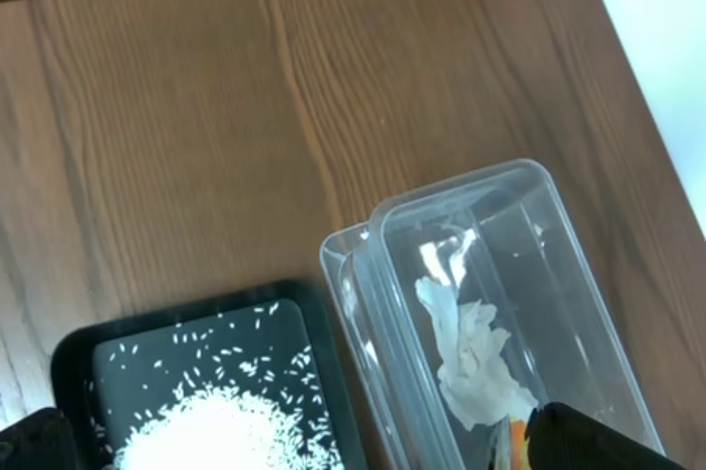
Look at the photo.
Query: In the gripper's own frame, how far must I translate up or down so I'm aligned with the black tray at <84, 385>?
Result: The gripper should go 17.1 centimetres down.
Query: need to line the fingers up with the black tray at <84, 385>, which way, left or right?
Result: For the black tray at <84, 385>, it's left.
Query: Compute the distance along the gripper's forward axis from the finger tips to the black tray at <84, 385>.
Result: 21.2 centimetres.
